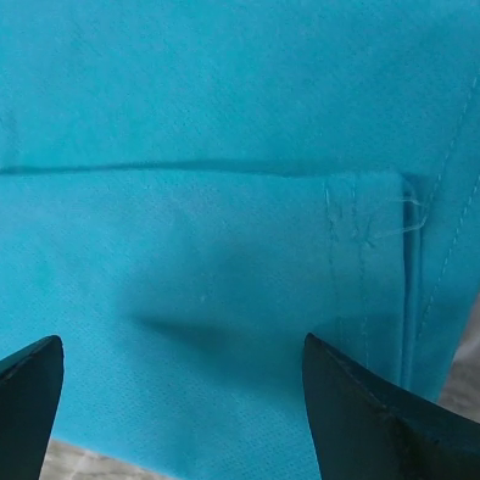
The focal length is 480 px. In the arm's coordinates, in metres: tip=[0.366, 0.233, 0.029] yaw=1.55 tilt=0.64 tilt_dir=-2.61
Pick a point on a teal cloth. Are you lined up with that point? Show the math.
Teal cloth: pixel (172, 185)
Spot straight below the gripper: (198, 331)
Error right in the picture ≈ -0.008 m
Error up in the picture ≈ 0.048 m
Picture right, in the arm's axes = (cos(yaw), sin(yaw)) = (cos(1.55), sin(1.55)) = (0.021, 1.000)
Picture up, in the arm's axes = (-sin(yaw), cos(yaw)) = (-1.000, 0.021)
Move = error right · picture right + error up · picture up = -0.008 · (0.021, 1.000) + 0.048 · (-1.000, 0.021) = (-0.048, -0.007) m
Goal = tip + move = (0.366, 0.233) + (-0.048, -0.007) = (0.318, 0.226) m
Length of the move = √((-0.048)² + (-0.007)²) = 0.049 m
Lined up (within 0.02 m)? 0.049 ≥ 0.02, so no
